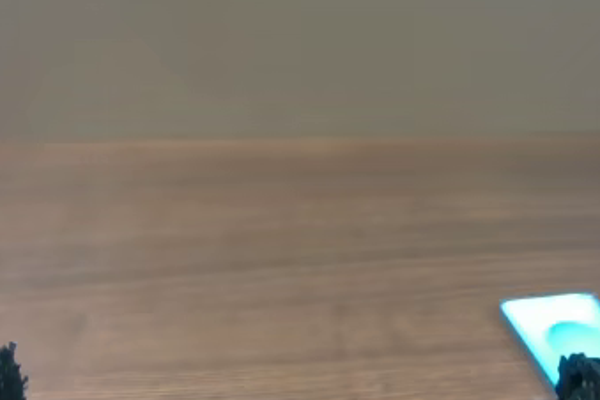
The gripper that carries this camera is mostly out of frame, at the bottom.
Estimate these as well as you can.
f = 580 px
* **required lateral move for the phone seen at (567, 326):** right
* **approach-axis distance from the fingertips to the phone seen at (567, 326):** 21.8 cm
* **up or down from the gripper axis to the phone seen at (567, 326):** down
